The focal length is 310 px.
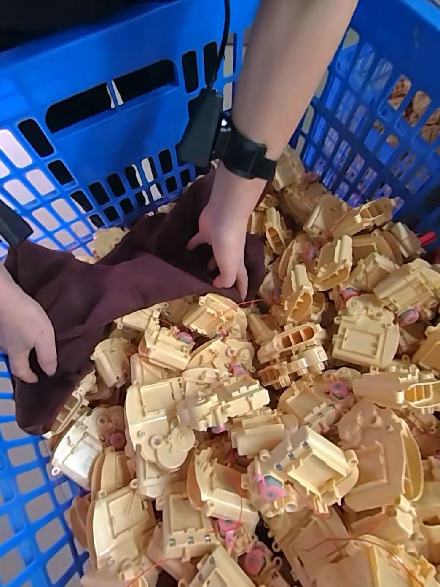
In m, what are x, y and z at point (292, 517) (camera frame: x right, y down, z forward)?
(0.076, 0.235, 0.327)

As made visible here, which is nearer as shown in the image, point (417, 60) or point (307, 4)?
point (307, 4)

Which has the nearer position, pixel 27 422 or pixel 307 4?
pixel 307 4

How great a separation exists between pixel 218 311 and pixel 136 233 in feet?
0.686

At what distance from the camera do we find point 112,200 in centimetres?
50.0

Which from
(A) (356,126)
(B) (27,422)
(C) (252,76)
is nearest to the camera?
(C) (252,76)

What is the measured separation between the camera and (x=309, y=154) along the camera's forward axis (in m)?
0.541

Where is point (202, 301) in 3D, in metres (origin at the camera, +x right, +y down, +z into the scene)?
(-0.025, 0.011, 0.428)

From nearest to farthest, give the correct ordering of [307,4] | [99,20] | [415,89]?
1. [307,4]
2. [99,20]
3. [415,89]

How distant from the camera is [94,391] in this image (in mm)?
460

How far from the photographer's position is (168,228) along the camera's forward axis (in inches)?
19.30

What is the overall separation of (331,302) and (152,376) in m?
0.276

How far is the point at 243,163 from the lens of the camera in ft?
1.017

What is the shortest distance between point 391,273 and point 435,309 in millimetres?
76

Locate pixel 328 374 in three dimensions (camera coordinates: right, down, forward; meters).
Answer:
(0.132, 0.098, 0.380)

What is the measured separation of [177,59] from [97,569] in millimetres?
554

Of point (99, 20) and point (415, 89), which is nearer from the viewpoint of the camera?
point (99, 20)

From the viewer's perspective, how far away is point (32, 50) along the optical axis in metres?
0.292

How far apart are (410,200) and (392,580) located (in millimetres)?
414

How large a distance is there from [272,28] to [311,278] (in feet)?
0.924

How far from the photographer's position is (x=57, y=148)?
0.379 metres

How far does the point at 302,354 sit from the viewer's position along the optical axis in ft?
1.289

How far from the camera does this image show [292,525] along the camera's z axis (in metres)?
0.322
